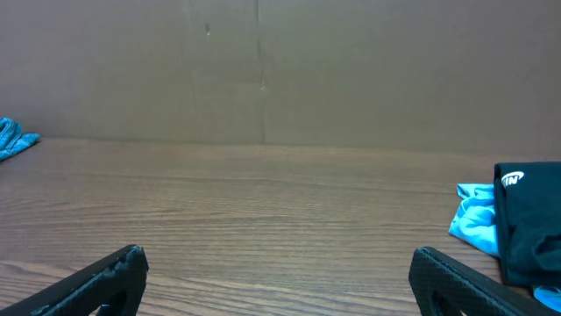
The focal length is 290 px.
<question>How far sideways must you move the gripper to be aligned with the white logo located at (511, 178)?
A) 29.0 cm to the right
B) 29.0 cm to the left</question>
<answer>A)</answer>
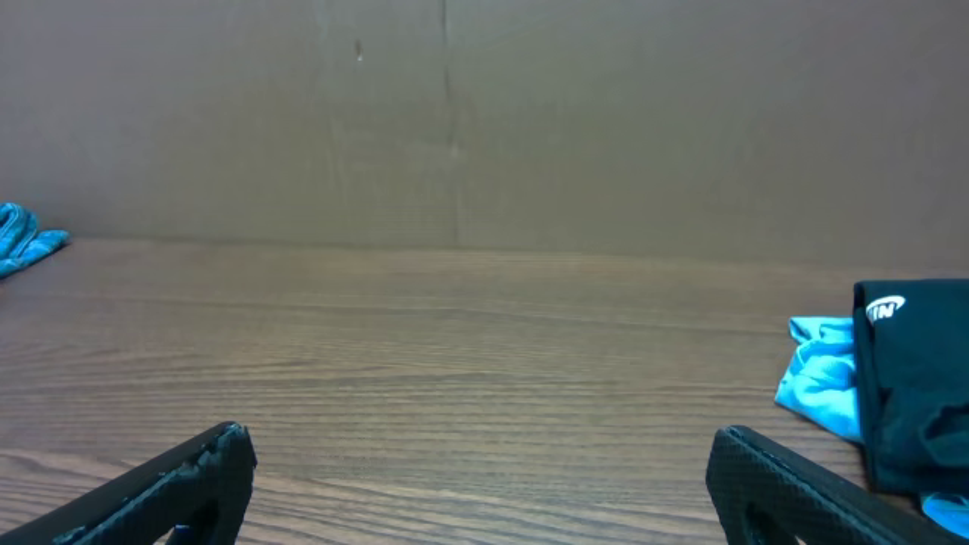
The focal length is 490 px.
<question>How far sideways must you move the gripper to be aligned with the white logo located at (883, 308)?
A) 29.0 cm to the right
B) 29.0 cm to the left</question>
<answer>A)</answer>
